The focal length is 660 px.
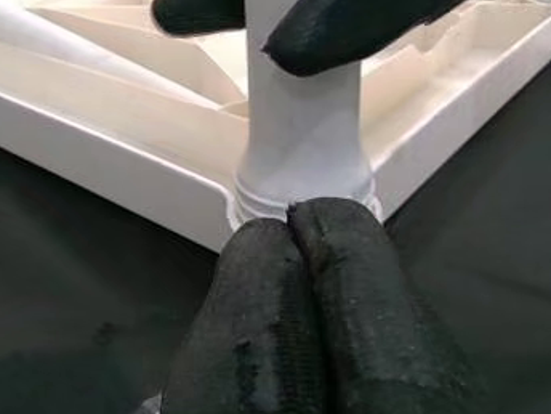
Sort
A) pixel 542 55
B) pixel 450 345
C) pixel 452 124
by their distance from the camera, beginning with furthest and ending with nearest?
pixel 542 55 > pixel 452 124 > pixel 450 345

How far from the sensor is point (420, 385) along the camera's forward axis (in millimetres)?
62

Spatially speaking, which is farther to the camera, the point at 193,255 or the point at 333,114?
the point at 193,255

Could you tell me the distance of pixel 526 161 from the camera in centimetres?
33.9

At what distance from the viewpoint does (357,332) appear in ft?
0.217

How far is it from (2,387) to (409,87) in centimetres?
25.9

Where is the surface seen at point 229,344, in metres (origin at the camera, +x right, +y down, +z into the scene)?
(-0.005, 0.014, 0.066)

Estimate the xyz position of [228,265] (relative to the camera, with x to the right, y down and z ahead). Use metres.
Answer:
(-0.006, 0.007, 0.081)

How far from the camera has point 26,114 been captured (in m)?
0.301

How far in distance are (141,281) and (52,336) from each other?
0.131 ft

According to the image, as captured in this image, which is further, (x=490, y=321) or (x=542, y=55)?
(x=542, y=55)

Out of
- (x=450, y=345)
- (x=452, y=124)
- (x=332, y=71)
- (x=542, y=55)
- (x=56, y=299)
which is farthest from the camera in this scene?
(x=542, y=55)

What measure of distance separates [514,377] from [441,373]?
6.46 inches

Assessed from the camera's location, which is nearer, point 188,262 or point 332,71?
point 332,71

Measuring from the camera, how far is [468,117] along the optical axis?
1.086 feet

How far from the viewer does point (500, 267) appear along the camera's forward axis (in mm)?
262

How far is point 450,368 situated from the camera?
0.214ft

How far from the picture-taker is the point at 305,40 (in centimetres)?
16.7

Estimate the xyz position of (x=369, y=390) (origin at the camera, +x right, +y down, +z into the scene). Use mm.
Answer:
(9, 17, 62)

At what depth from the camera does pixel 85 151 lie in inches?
11.16

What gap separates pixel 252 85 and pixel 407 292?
0.482 ft

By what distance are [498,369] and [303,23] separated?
12.7 centimetres

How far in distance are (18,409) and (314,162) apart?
4.69 inches
